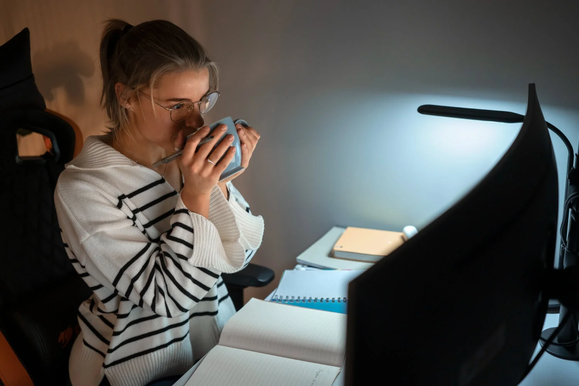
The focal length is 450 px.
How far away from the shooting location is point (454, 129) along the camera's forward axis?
1.35 meters

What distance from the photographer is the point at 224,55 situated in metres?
1.63

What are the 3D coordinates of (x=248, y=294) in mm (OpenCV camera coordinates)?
(-175, 433, 1931)

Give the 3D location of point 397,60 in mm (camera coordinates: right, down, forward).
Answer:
(325, -397, 1360)

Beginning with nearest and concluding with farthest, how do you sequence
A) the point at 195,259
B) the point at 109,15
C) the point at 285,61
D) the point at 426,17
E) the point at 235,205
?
1. the point at 195,259
2. the point at 235,205
3. the point at 426,17
4. the point at 285,61
5. the point at 109,15

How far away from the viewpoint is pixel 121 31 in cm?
100

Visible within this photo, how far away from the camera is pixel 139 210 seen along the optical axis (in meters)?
0.98

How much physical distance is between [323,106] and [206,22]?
0.53m

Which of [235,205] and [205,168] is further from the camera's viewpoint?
[235,205]

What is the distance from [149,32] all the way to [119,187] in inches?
13.0

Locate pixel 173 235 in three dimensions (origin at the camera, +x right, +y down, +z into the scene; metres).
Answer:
(-0.23, 0.08, 0.90)

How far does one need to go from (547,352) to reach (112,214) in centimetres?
89

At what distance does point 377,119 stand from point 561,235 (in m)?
0.69

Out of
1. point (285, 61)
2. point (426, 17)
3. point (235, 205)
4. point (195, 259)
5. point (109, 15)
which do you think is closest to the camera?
point (195, 259)

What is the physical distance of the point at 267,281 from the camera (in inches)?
47.8

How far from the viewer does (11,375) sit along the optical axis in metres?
0.93

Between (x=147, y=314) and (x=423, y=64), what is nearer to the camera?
(x=147, y=314)

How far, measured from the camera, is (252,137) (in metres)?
1.07

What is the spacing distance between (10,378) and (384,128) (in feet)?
3.84

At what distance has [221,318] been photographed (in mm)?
1137

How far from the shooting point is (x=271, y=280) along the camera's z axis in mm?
1239

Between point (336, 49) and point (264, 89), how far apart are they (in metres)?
0.30

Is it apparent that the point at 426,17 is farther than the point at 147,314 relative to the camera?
Yes
